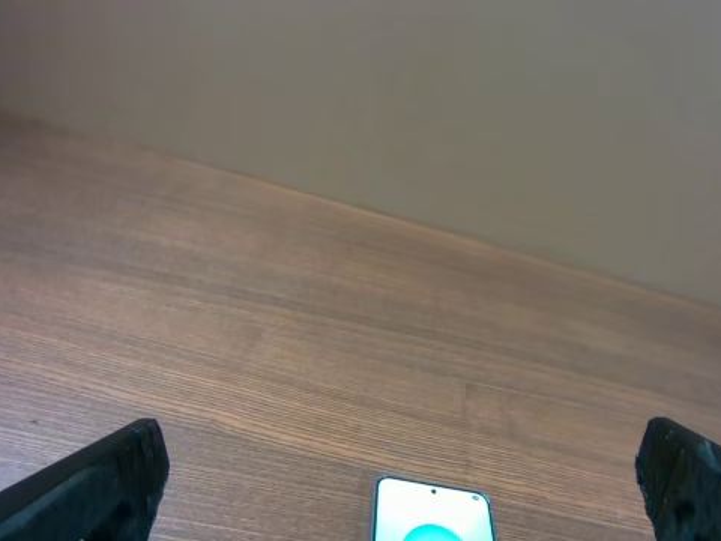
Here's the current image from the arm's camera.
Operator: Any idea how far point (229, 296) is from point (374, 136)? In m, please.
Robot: 0.280 metres
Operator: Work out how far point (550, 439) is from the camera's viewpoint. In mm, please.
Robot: 349 millimetres
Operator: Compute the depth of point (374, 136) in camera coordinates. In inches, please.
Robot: 23.1 inches
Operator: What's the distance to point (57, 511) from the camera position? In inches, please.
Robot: 2.8 inches
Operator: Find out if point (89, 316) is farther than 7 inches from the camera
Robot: yes
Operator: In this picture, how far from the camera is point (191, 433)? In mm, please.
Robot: 294 millimetres
